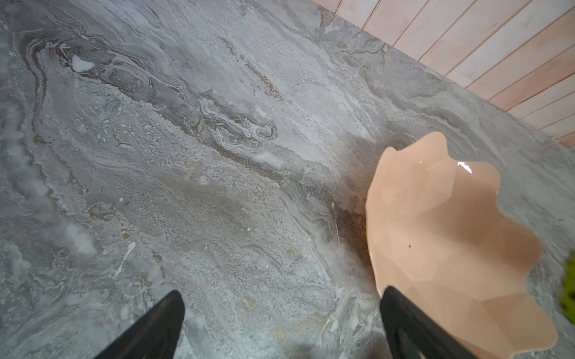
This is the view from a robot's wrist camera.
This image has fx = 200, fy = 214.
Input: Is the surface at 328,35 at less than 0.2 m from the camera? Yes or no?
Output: No
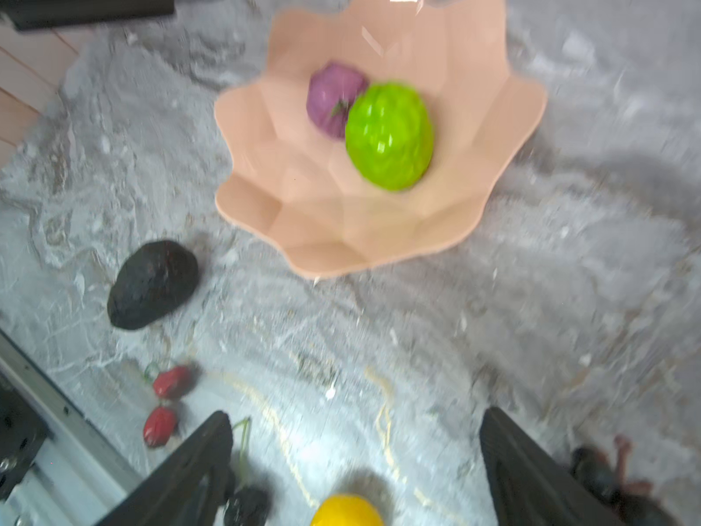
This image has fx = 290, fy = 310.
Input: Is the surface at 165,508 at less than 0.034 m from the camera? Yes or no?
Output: No
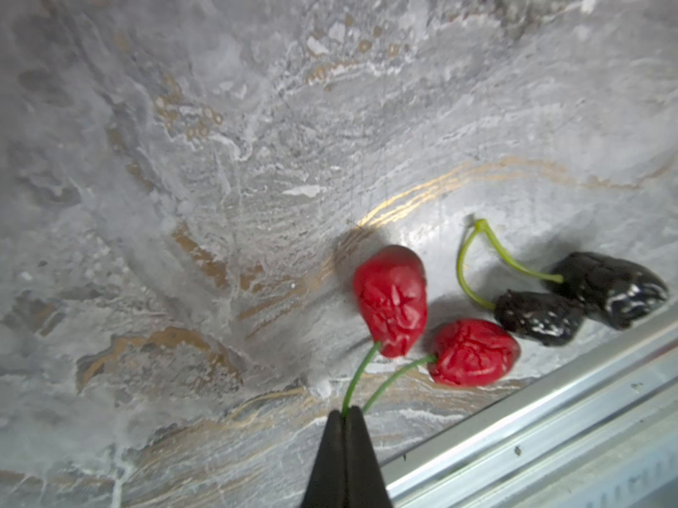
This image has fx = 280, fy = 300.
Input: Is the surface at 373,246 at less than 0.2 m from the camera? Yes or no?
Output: Yes
